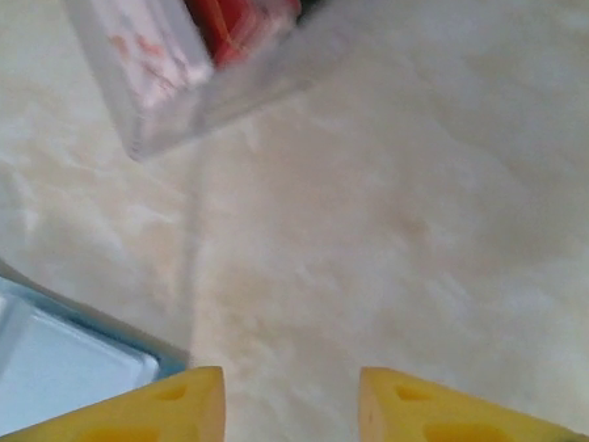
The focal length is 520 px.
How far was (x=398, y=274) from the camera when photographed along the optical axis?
237 mm

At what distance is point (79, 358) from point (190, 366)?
48 mm

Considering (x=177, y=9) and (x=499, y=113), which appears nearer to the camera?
(x=177, y=9)

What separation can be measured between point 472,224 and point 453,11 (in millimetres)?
104

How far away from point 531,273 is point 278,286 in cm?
11.6

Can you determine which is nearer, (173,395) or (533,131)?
(173,395)

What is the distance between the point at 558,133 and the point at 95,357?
0.23 m

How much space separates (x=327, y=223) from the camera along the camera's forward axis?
0.24 meters

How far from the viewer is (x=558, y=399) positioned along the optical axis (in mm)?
233

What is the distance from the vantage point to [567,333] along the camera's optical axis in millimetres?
236

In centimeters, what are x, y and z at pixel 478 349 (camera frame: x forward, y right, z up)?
(23.5, 8.3, -5.8)

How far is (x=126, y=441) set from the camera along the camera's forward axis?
0.07 meters

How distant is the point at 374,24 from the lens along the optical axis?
245 millimetres

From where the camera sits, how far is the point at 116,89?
23.6 cm

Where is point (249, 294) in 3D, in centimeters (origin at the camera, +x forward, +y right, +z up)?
(23.5, -2.0, -3.3)

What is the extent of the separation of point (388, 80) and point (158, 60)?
10.8 centimetres

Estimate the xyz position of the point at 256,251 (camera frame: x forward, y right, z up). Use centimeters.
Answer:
(23.7, -1.7, -1.4)

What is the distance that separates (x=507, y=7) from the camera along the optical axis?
9.72 inches

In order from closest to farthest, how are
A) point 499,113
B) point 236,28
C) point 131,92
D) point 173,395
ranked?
1. point 173,395
2. point 236,28
3. point 131,92
4. point 499,113

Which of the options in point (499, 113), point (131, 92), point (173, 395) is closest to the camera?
point (173, 395)

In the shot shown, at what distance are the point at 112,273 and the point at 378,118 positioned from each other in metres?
0.14

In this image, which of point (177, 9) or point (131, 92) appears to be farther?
point (131, 92)

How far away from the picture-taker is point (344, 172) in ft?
0.79
